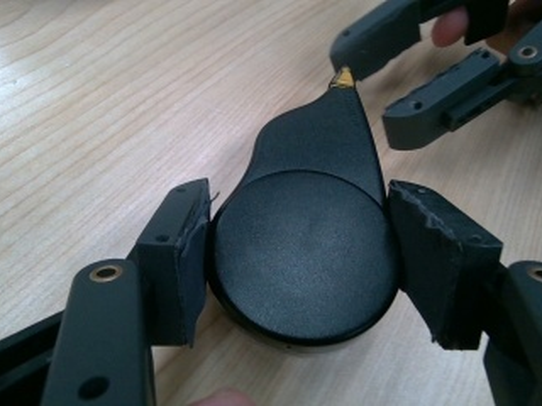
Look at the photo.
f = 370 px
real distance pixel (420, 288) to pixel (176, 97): 11 cm.
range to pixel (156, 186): 12 cm.
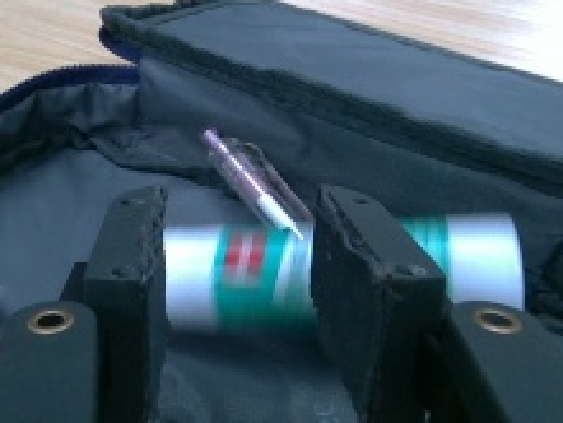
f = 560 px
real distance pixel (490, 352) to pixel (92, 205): 16 cm.
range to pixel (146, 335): 7 cm.
